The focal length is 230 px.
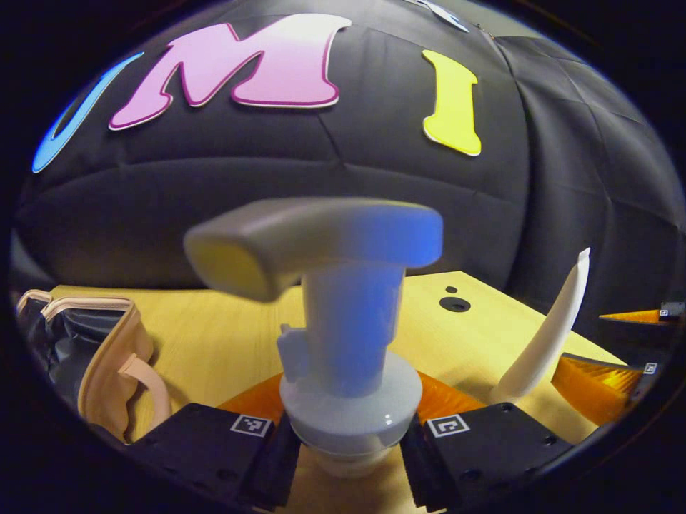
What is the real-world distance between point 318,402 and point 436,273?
0.445 metres

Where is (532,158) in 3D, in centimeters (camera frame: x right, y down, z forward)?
(50.3, -30.9, 40.5)

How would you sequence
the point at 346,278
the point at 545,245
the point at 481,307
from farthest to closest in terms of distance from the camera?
the point at 545,245 → the point at 481,307 → the point at 346,278

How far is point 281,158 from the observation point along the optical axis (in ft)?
0.890

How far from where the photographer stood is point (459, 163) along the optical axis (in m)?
0.348

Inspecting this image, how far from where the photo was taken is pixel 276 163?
272mm

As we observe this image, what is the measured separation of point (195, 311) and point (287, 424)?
291 mm

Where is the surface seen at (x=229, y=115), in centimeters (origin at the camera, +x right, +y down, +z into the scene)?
(-15.0, -20.6, 21.5)

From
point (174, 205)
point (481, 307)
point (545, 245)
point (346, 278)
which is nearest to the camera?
point (346, 278)

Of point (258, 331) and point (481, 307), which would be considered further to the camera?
point (481, 307)

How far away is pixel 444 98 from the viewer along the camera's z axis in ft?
0.925

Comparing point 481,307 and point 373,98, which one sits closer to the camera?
point 373,98

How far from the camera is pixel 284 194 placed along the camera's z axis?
0.297m

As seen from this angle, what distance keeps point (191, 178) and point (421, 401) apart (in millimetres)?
347

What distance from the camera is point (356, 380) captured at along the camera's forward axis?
0.248ft

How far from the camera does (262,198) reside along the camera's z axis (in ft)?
0.950

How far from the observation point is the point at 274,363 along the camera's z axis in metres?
0.216

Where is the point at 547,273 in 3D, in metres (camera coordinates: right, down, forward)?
(0.543, 0.045, 0.436)

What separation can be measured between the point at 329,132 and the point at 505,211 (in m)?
0.445

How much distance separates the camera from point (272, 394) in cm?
9.6

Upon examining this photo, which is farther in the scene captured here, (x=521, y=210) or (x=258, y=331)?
(x=521, y=210)

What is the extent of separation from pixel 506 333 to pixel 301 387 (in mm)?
317

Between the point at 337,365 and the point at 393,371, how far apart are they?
1.44 inches
